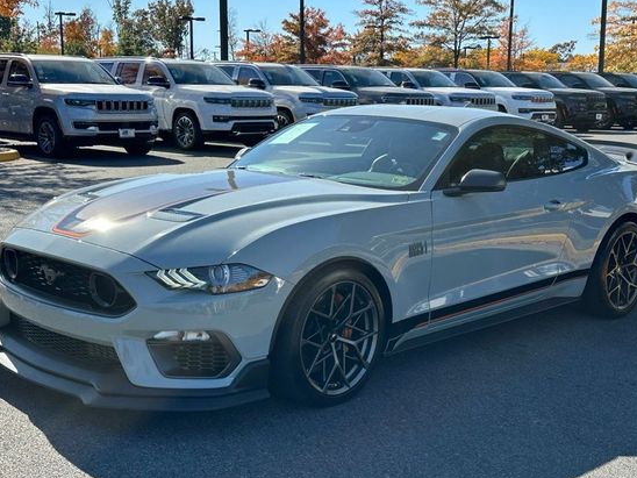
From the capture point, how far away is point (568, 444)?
3961mm

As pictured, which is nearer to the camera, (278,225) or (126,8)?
(278,225)

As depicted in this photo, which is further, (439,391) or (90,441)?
(439,391)

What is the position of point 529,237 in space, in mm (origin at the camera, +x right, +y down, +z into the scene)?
(1355, -7, 5344)

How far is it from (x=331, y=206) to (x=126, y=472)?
1.69 metres

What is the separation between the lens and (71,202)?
4643 millimetres

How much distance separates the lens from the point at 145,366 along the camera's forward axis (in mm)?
3752

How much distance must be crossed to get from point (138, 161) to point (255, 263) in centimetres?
1120

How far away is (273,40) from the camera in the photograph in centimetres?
5986

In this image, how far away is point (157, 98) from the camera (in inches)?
676

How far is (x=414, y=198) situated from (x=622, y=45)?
4734 cm

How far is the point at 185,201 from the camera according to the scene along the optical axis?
14.5 feet

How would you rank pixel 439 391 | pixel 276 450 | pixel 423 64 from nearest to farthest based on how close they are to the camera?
1. pixel 276 450
2. pixel 439 391
3. pixel 423 64

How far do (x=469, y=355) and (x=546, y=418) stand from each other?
1.01 metres

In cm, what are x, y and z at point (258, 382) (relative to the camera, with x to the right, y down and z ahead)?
(-28, 67, 391)

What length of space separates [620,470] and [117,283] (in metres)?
2.41

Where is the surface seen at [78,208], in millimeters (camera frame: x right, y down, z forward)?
(-1279, -161, 4477)

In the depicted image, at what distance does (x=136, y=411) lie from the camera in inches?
156

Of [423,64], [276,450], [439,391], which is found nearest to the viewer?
[276,450]

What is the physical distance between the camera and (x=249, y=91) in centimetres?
1659

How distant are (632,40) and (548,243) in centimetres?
4593

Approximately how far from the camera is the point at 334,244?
4.14 m
